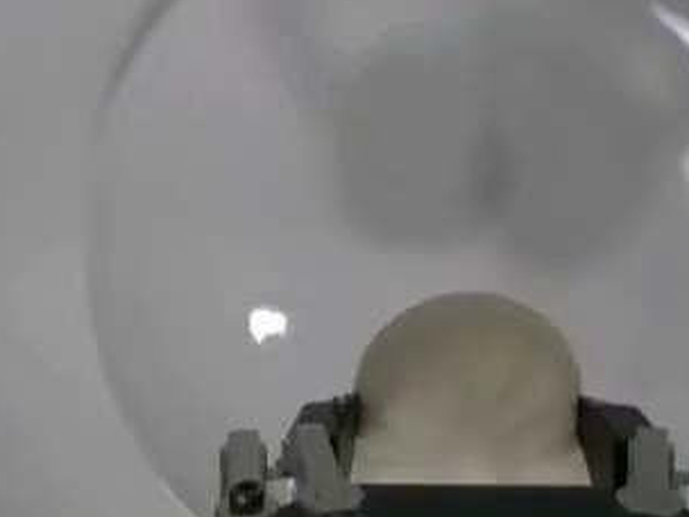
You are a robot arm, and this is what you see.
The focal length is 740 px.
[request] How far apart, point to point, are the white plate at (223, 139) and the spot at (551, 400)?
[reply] 185 mm.
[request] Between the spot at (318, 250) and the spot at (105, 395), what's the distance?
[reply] 119 mm.
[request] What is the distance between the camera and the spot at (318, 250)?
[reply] 341 mm.
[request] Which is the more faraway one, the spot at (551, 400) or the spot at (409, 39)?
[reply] The spot at (409, 39).
